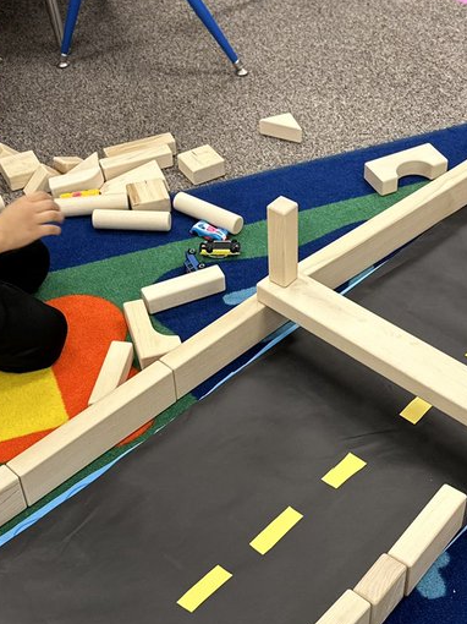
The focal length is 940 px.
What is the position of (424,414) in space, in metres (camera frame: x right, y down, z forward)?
(0.38, 0.20, 1.84)

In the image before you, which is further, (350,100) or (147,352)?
(350,100)

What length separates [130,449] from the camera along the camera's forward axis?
72.1 inches

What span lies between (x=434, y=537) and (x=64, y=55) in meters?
2.18

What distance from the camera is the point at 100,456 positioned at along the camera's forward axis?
185 cm

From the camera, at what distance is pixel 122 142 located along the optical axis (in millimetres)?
2809

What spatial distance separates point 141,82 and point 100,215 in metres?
0.78

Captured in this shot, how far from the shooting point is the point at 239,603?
154 centimetres

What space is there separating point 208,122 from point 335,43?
606mm

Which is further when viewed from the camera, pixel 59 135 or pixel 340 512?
pixel 59 135

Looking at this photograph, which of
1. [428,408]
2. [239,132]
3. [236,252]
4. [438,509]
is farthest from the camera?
[239,132]

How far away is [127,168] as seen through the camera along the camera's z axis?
2627 millimetres

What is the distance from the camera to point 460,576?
5.28 ft

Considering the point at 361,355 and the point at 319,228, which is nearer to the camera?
the point at 361,355

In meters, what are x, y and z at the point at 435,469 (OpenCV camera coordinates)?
(0.38, 0.29, 1.74)

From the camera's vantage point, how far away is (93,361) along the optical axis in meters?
2.08

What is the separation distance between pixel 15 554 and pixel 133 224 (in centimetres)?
103

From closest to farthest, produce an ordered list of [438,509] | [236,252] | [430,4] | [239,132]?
[438,509], [236,252], [239,132], [430,4]

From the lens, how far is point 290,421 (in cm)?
184

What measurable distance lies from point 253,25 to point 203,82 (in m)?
0.39

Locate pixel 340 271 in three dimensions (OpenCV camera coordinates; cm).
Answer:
(24, -9, 209)

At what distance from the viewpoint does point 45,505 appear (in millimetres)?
1755

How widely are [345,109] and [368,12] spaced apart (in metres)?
0.64
